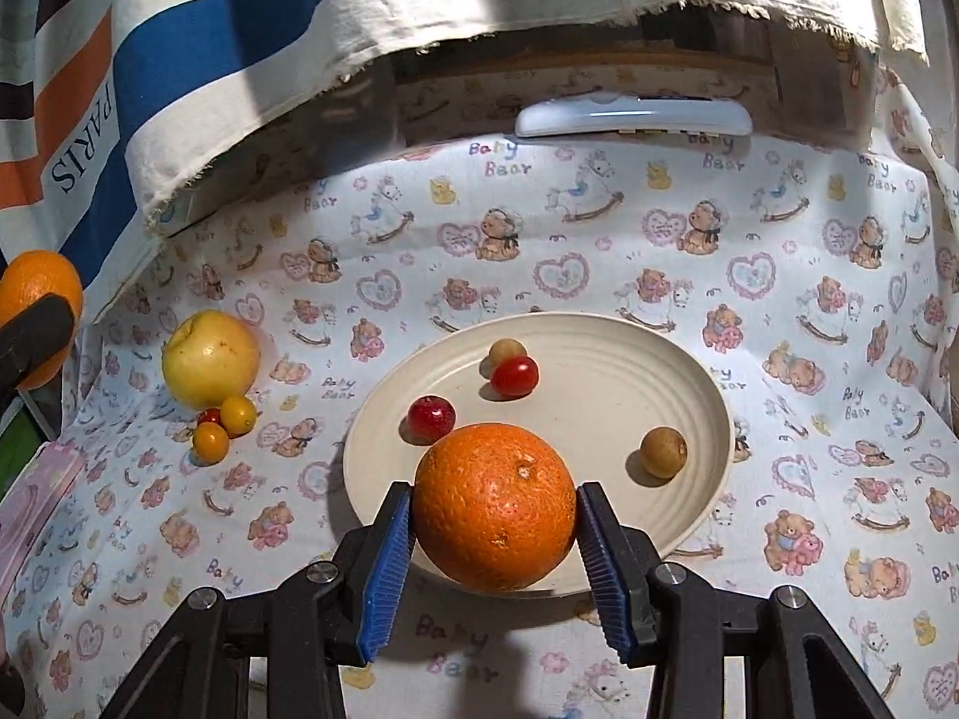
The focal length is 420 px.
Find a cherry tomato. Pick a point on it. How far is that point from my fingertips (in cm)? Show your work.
Where the fingertips would meet: at (499, 499), depth ≈ 12.9 cm
Cherry tomato: at (513, 380), depth ≈ 24.2 cm
Ahead = object depth − fingertip depth = 24.2 − 12.9 = 11.3 cm
Right of the fingertips ≈ 0.9 cm
Down from the fingertips ≈ -3.8 cm
Straight-line distance = √(ahead² + right² + down²) = √(11.3² + 0.9² + (-3.8)²) = 12.0 cm
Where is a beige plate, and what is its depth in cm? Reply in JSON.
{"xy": [616, 380], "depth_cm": 24.1}
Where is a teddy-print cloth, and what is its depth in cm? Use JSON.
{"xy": [810, 274], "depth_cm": 21.7}
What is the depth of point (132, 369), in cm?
37.3
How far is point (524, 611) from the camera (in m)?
0.15
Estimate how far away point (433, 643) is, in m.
0.14
